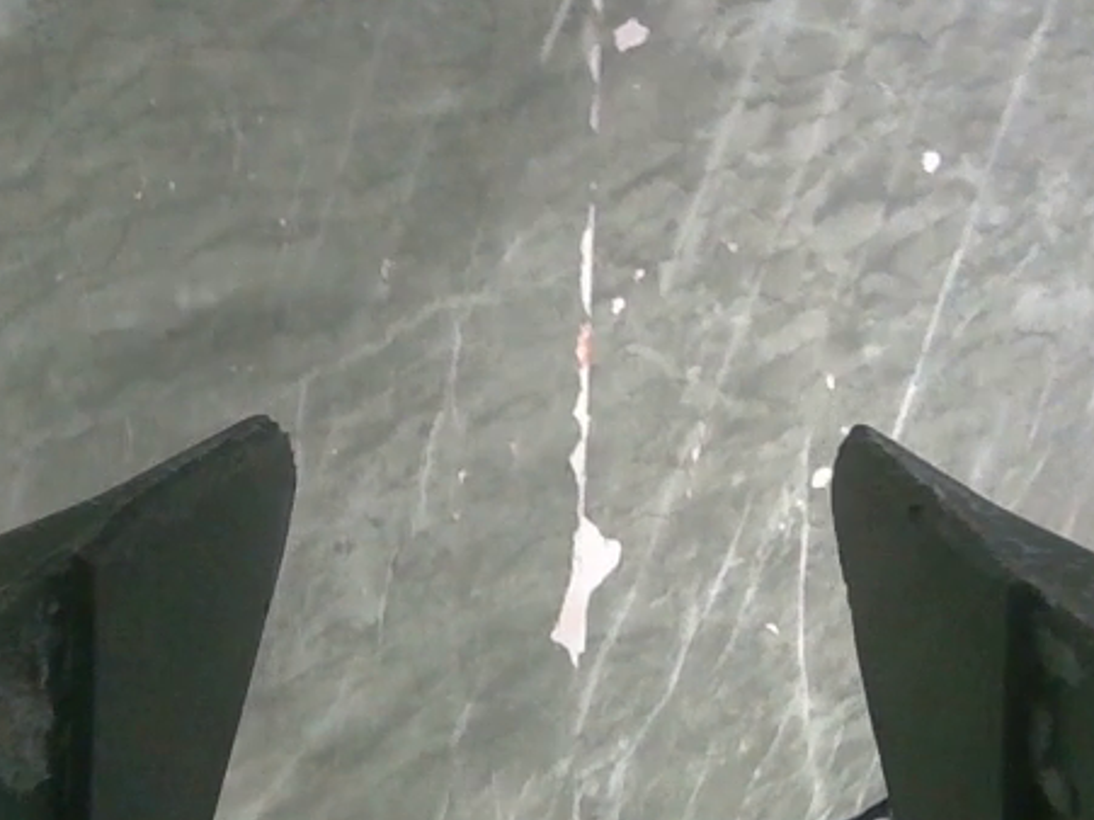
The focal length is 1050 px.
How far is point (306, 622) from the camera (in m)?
0.215
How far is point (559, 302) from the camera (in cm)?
23.3
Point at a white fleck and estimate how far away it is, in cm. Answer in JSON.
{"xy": [597, 551], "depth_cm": 25.7}
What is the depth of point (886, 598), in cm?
12.1
